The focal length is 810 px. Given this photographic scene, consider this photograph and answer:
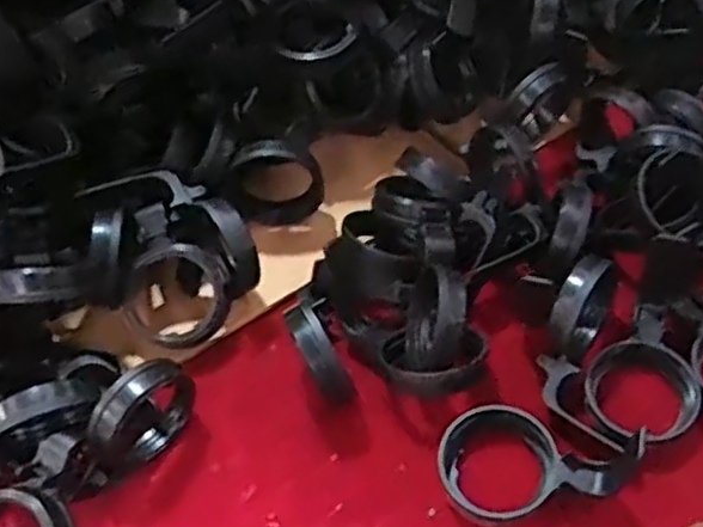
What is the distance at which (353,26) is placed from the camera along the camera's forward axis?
63.8 cm

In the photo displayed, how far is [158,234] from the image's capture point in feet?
1.89

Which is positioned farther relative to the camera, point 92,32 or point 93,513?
point 92,32

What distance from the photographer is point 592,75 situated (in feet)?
2.09

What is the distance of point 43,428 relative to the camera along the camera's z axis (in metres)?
0.53

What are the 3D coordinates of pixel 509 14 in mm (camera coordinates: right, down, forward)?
(127, -199, 644)

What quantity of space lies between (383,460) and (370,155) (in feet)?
0.82

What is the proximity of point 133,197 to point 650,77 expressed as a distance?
41.5 centimetres

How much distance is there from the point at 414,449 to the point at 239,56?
0.31 metres

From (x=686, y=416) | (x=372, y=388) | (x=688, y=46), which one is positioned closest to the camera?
(x=686, y=416)

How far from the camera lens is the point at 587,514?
1.530 ft

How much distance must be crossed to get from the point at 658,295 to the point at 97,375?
378 millimetres

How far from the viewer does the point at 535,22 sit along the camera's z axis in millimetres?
632

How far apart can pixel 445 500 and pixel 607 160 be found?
0.28 m

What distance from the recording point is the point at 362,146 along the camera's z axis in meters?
0.65

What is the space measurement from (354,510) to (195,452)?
4.37 inches

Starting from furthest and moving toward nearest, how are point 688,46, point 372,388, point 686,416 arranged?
1. point 688,46
2. point 372,388
3. point 686,416

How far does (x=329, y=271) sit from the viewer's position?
0.55 m

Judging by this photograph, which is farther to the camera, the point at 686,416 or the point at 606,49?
the point at 606,49

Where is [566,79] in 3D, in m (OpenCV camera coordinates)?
(0.170, -0.146, 0.631)

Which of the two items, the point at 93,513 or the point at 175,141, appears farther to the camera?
the point at 175,141

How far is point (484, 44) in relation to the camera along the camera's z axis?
65.7 centimetres

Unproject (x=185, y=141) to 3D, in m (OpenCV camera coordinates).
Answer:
(-0.117, -0.087, 0.591)
